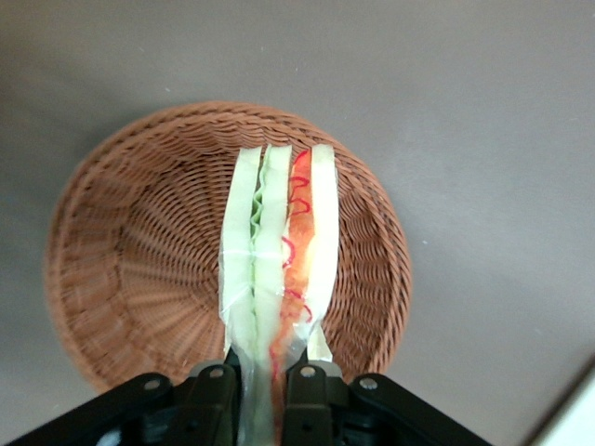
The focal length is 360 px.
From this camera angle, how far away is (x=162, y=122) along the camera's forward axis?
265 millimetres

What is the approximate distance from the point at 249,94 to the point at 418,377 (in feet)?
1.040

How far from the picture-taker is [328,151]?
15.1 cm

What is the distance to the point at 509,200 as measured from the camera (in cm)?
32.7

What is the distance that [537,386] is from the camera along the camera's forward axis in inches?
14.35

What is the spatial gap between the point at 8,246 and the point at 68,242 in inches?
3.93

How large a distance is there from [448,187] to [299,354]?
0.251m

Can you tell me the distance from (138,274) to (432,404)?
0.319 metres

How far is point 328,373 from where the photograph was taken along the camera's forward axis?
12.2cm

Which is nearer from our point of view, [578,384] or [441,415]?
[441,415]

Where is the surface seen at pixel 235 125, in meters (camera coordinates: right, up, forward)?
(-0.048, 0.076, 0.270)

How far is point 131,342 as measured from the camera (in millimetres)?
332

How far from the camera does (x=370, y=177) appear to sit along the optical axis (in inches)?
10.56

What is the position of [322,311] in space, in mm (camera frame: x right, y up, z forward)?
(8, -29, 126)

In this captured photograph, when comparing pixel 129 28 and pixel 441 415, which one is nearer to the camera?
pixel 441 415

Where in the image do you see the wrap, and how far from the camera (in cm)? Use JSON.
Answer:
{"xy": [265, 391], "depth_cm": 11.1}

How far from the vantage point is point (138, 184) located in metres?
0.305

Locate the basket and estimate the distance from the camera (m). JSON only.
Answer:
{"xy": [140, 261], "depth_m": 0.325}

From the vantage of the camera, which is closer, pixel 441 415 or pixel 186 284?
pixel 441 415
